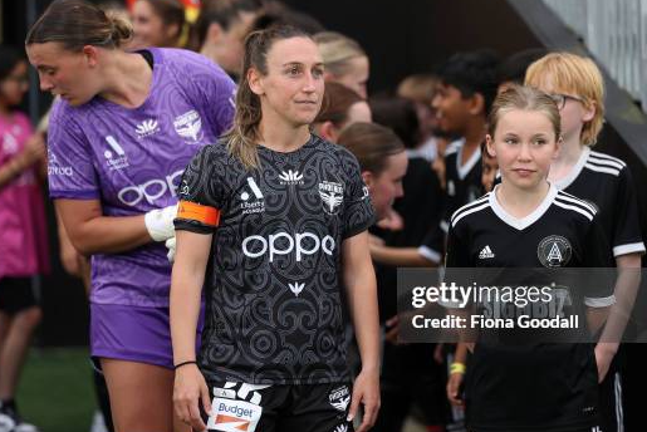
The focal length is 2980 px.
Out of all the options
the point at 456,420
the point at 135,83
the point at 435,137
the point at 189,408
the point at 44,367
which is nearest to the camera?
the point at 189,408

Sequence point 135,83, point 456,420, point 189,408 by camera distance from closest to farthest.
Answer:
point 189,408, point 135,83, point 456,420

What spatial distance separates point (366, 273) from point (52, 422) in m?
8.42

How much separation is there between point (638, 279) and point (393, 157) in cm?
145

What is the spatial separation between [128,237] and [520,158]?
57.0 inches

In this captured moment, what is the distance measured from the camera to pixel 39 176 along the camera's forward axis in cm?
1892

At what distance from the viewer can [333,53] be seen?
13587 mm

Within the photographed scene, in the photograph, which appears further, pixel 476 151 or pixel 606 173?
pixel 476 151

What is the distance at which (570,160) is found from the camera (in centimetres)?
1041

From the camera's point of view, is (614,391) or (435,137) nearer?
(614,391)

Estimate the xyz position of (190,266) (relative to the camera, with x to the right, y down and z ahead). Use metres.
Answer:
(-0.39, 0.15, 8.63)

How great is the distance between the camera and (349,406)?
880 centimetres

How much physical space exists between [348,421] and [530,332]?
2.67 feet

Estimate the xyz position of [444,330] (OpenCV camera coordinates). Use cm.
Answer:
(43, 41, 1067)

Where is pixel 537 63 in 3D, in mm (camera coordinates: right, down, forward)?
(776, -555, 10820)

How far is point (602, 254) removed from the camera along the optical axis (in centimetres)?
942

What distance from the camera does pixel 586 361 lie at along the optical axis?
369 inches

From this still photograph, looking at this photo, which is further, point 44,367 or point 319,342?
point 44,367

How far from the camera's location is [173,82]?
10.3m

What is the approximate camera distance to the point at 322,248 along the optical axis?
342 inches

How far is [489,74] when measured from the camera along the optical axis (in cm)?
1331

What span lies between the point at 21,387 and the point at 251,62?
1045cm

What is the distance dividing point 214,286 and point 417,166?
5.82 meters
